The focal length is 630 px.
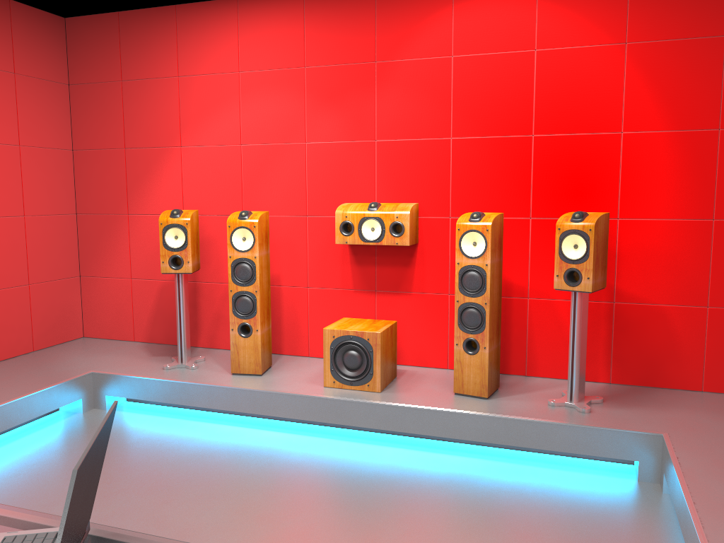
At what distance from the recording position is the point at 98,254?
4.96 meters

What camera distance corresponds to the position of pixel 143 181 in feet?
15.6

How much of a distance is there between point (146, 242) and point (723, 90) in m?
3.96

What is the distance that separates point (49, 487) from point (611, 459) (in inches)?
112

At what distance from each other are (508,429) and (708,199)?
1736mm

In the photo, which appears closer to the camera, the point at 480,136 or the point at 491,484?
the point at 491,484

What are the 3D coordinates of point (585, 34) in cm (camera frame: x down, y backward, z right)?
(-138, -364, 129)

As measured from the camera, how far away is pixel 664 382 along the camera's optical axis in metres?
3.72

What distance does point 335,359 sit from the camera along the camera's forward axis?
373cm

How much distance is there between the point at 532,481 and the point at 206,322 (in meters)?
2.66

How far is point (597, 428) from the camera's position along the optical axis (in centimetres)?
310

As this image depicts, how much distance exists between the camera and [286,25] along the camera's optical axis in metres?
4.23

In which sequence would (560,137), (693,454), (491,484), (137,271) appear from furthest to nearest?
(137,271) → (560,137) → (491,484) → (693,454)

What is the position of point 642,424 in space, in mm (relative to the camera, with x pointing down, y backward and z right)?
(767, -3141, 1404)

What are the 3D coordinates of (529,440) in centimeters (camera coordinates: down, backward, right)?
(87, -322, 86)

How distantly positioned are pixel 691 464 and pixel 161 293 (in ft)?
12.1

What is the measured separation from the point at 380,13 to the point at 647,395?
284 cm

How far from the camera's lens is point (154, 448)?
349 cm

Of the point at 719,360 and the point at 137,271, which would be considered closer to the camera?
the point at 719,360

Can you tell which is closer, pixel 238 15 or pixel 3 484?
pixel 3 484

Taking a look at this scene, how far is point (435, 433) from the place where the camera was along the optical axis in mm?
3386

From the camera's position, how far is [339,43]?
412cm

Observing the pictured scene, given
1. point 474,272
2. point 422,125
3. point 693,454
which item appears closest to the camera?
point 693,454
